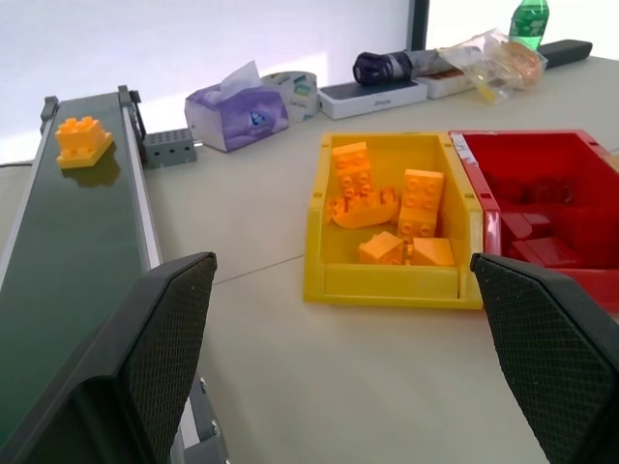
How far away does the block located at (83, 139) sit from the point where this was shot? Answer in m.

Approximately 0.368 m.

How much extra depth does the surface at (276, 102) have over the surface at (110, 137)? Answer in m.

Approximately 0.157 m.

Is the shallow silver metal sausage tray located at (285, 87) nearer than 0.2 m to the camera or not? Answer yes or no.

No shallow silver metal sausage tray in view.

